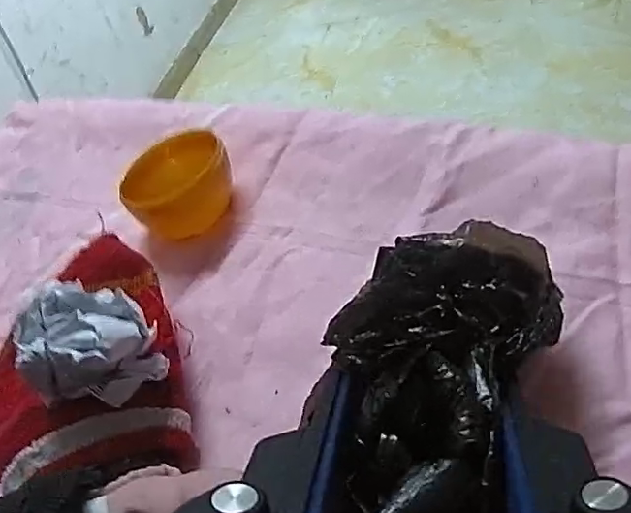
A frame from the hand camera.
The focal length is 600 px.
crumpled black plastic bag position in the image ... (444, 404)
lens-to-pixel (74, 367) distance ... 13.8 centimeters
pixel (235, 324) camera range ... 17.5 centimeters
